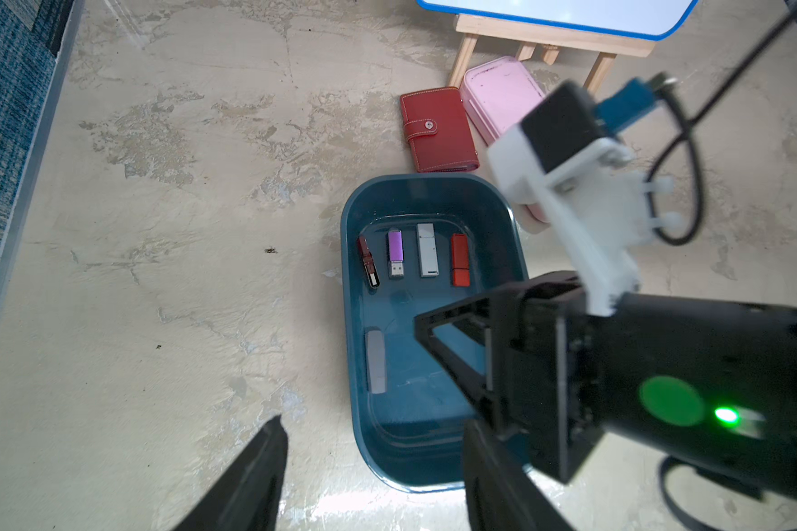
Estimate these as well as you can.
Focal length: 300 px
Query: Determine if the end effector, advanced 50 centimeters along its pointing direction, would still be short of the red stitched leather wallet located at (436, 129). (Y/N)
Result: N
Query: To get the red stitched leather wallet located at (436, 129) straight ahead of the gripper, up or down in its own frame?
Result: up
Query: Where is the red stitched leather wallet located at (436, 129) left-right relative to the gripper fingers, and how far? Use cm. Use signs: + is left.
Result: -6.7
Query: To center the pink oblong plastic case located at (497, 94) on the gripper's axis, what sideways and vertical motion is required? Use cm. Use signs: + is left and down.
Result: [-14.0, -9.4]
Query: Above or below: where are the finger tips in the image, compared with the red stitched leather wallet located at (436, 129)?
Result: below
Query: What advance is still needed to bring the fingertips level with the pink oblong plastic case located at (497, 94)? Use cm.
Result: 34.9
